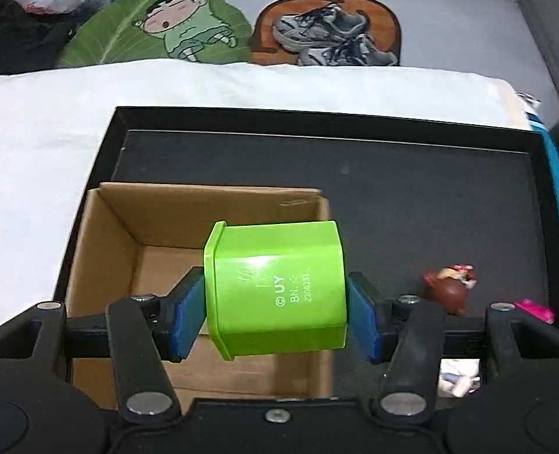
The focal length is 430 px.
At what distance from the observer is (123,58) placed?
104.8 centimetres

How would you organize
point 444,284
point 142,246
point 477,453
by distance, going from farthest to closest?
1. point 142,246
2. point 444,284
3. point 477,453

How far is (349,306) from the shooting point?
0.130m

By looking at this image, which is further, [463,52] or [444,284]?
[463,52]

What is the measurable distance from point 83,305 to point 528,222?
371 mm

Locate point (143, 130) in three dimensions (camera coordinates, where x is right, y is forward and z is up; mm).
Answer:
(-136, 409, 95)

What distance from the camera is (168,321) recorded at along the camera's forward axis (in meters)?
0.101

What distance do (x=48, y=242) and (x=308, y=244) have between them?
316mm

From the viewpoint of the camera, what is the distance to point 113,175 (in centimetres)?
38.8

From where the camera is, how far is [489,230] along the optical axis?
35.1 centimetres

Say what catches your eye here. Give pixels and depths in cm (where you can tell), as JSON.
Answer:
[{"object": "brown figurine", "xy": [448, 289], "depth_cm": 30.4}, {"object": "box", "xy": [126, 251], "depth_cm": 32.1}, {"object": "pink toy", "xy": [534, 309]}, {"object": "green hexagonal plastic cup", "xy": [277, 286], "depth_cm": 13.3}]

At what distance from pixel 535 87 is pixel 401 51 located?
419 millimetres

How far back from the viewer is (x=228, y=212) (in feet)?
0.919

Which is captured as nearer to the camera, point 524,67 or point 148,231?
point 148,231

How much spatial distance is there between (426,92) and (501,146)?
0.319ft

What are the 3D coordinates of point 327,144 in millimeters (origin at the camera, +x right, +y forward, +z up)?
(44, 391, 75)

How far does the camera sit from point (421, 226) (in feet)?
1.171

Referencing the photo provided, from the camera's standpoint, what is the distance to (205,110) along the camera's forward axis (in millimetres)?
379
